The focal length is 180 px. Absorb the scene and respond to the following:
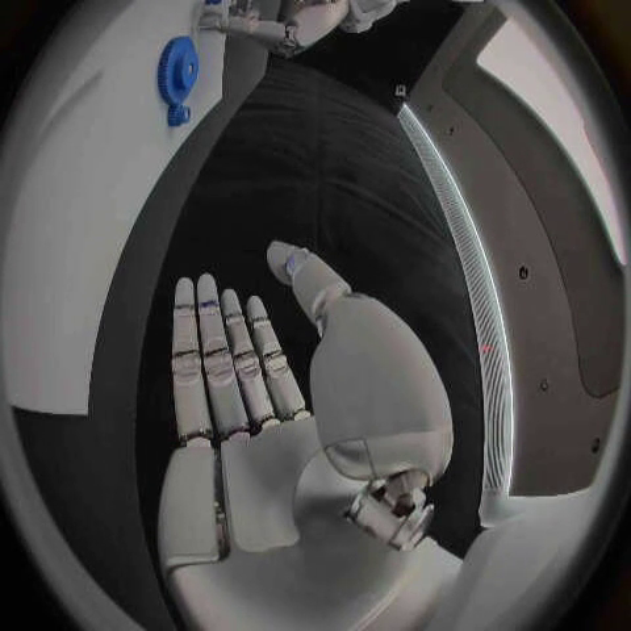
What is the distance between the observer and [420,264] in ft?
2.932

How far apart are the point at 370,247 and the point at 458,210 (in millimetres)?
1304

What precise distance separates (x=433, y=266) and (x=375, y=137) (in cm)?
109.2

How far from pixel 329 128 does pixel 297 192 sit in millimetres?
729

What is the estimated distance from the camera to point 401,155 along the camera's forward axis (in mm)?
1328

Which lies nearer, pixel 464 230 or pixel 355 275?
pixel 355 275

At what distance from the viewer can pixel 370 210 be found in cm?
85.6

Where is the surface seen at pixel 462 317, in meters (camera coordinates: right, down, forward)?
(1.040, 0.016, 0.952)

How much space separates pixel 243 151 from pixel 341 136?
2.438ft

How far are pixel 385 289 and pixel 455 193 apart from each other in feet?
4.772

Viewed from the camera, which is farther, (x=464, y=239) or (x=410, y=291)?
(x=464, y=239)

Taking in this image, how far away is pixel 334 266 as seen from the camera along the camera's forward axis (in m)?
0.688

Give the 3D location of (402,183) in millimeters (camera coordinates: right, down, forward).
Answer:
(716, -815, 1120)

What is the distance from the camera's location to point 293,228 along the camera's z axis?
26.47 inches

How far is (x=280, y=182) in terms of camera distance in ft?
2.353

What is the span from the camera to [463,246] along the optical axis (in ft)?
3.853

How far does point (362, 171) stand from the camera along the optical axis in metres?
0.952

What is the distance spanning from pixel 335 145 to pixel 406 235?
65.8cm

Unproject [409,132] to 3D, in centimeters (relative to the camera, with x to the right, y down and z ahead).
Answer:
(132.9, -196.5, 166.9)

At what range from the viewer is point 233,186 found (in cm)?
62.6

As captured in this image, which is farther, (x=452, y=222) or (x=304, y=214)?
(x=452, y=222)
